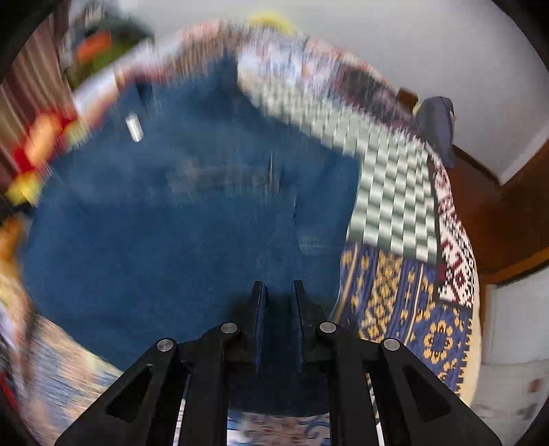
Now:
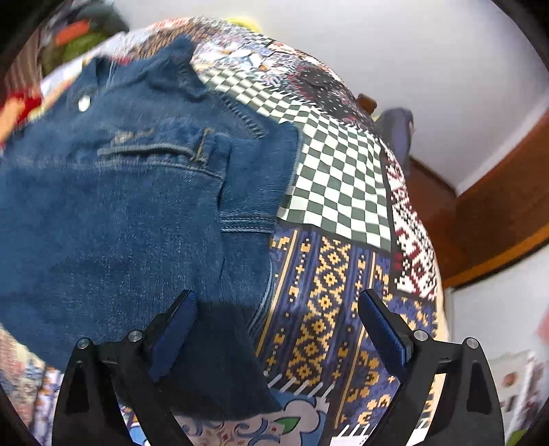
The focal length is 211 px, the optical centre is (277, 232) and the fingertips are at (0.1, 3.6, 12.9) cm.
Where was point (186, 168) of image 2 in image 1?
[261, 197]
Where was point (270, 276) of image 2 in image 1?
[340, 287]
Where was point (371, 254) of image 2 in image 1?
[420, 265]
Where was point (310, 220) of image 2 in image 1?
[368, 237]
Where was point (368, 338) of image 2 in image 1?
[411, 342]
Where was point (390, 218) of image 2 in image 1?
[437, 229]
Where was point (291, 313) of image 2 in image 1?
[352, 319]
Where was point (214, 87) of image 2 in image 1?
[264, 101]
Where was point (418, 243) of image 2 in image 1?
[461, 253]
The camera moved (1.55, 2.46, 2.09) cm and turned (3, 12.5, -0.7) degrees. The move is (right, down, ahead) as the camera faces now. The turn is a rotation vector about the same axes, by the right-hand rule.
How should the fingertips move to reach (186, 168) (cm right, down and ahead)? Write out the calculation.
Same point in image 1: (261, 197)
Lens distortion: too large to triangulate
Depth by eye ~ 12.5 cm
Right of the camera ~ -5.9 cm
Down from the camera ~ -4.1 cm
From the fingertips = (right, down, depth) - fingertips = (-5.9, -4.1, 12.5) - (0.1, 3.6, 12.9) = (-6.0, -7.7, -0.4) cm
Between the fingers? no
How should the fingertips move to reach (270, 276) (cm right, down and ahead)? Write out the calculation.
Same point in image 1: (340, 287)
Lens distortion: too large to triangulate
Depth by eye ~ 13.5 cm
Right of the camera = (x - centre x) * depth / focal length = (270 - 277) * 13.5 / 211 = -0.4 cm
Down from the camera = (y - centre y) * depth / focal length = (276 - 232) * 13.5 / 211 = 2.8 cm
From the fingertips = (right, down, depth) - fingertips = (-0.4, 2.8, 13.5) - (0.1, 3.6, 12.9) = (-0.5, -0.8, 0.6) cm
Between the fingers? maybe
